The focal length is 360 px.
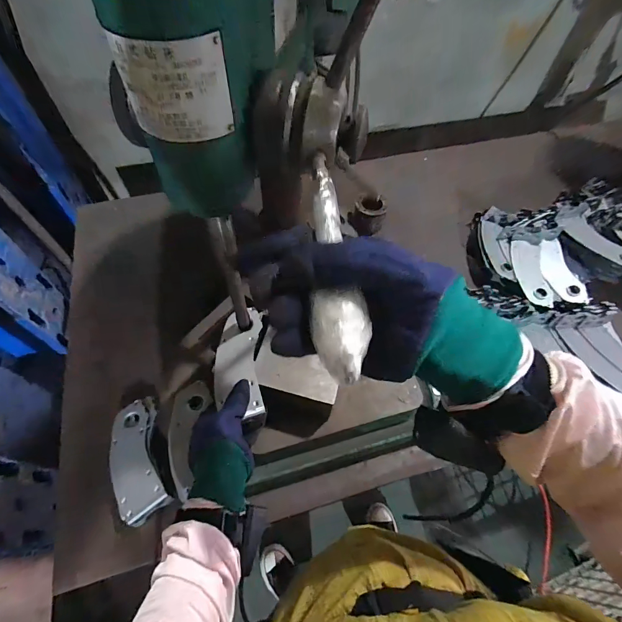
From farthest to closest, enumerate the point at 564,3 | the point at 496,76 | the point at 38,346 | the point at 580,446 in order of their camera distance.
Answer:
the point at 496,76 > the point at 564,3 > the point at 38,346 > the point at 580,446

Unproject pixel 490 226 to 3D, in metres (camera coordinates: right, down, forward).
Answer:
(0.413, -0.193, 0.816)

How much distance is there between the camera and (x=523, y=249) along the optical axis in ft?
2.530

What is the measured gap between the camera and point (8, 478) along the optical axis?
640mm

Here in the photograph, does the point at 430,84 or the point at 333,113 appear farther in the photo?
the point at 430,84

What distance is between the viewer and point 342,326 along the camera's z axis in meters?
0.213

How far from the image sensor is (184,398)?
56.6 cm

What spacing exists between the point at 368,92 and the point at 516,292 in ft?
2.658

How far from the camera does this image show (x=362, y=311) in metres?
0.219

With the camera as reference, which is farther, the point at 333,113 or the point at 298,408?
the point at 298,408

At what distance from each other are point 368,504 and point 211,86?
125.1 centimetres

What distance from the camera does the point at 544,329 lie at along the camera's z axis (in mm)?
690

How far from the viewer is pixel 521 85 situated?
4.644 ft

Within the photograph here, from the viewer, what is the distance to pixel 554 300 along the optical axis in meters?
0.717

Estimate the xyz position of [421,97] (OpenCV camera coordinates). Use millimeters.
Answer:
(389, -752, 1249)

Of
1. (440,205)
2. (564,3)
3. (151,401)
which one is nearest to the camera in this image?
(151,401)

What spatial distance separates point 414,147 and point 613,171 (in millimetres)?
638

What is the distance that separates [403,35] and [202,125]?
113.2 centimetres

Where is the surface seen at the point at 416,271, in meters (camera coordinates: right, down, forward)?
(0.062, -0.023, 0.210)

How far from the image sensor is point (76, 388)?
2.107 feet

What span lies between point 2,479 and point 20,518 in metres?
0.086

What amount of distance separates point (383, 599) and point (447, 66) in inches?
63.44

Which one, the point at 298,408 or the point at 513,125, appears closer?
the point at 298,408
